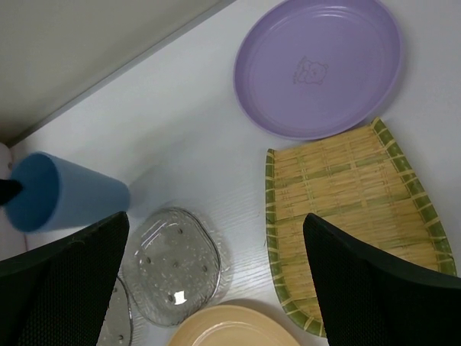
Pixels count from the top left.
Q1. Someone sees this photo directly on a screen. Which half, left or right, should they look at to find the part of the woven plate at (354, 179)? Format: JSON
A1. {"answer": "right"}

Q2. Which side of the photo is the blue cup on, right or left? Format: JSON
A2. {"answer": "left"}

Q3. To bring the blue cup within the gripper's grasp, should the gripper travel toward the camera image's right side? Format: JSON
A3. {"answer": "no"}

